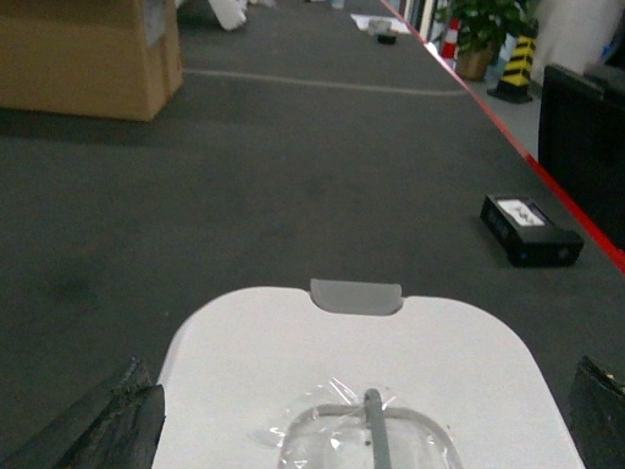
> From the camera's point of view, is point (258, 435) or point (261, 332) farther away?
1: point (258, 435)
2: point (261, 332)
2: point (261, 332)
> Point (608, 439) — depth?
1: 85 mm
2: 60 mm
1: 85 mm
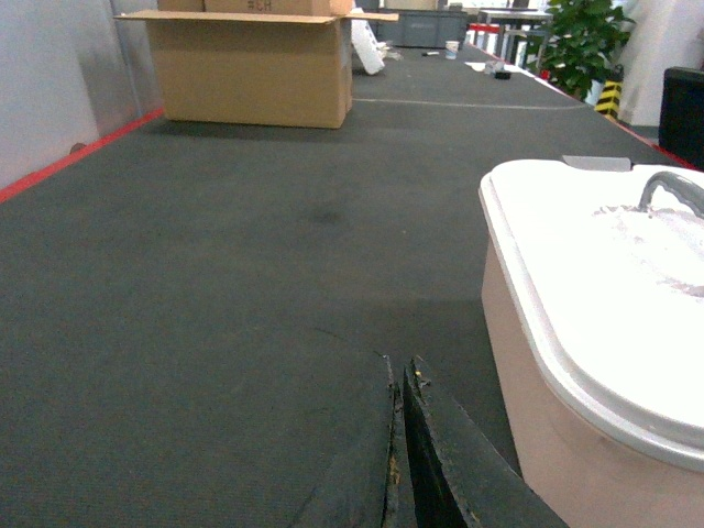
> From the camera's point of view, is point (652, 188) or point (111, 205) farther away?
1: point (111, 205)
2: point (652, 188)
1: point (111, 205)
> Point (359, 109) — depth?
1: 511 mm
2: 1303 mm
3: 816 mm
4: 2080 mm
2: 1303 mm
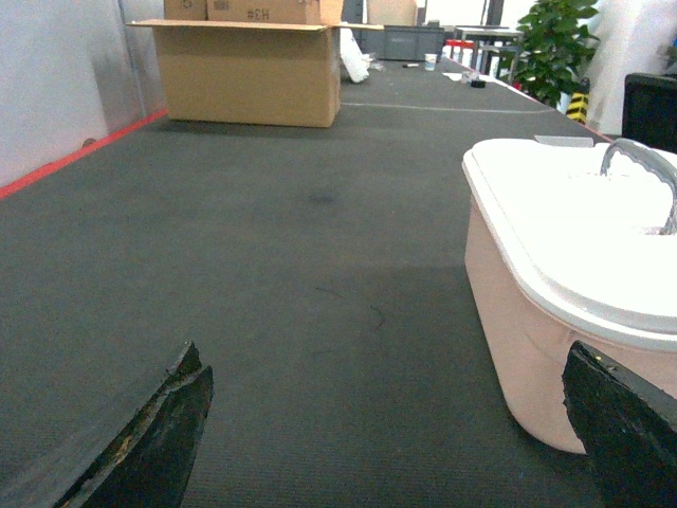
> Point (281, 248) — depth?
1: 276 mm
2: 584 mm
3: 130 mm
4: 1238 mm
2: 584 mm
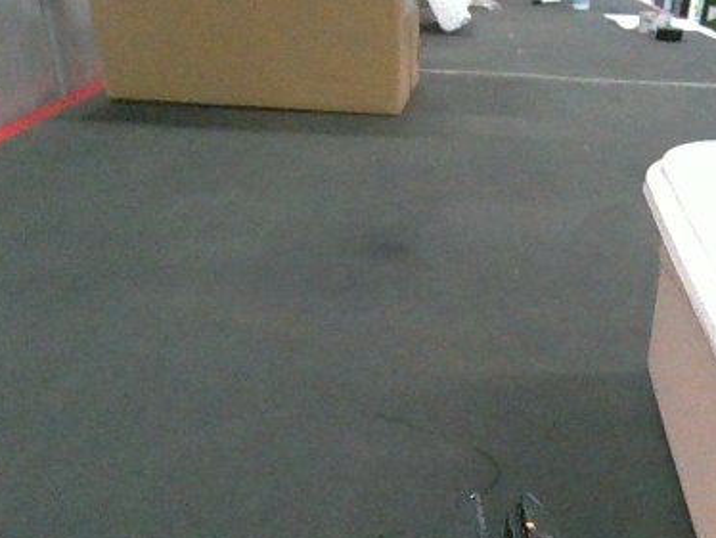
> The dark table at (184, 374) — depth?
1: 542 mm
2: 223 mm
3: 844 mm
4: 348 mm
1: 542 mm
